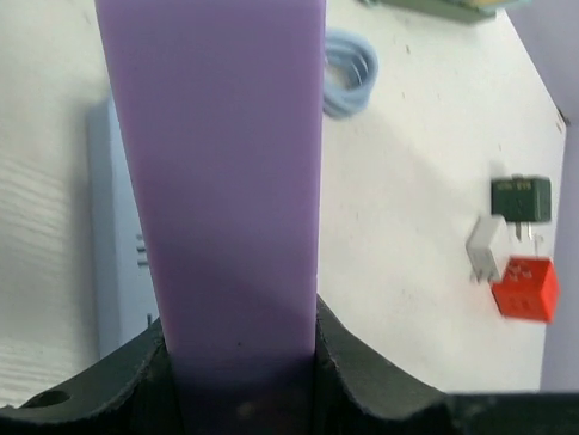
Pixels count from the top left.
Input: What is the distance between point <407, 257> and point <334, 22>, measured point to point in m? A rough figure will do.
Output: 0.22m.
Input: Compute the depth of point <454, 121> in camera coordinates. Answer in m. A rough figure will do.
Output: 0.52m.
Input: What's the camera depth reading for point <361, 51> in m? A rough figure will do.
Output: 0.34m.
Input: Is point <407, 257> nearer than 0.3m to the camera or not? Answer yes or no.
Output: No.
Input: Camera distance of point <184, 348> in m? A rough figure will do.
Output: 0.09m.
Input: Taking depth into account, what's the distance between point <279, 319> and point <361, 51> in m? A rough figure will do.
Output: 0.30m.
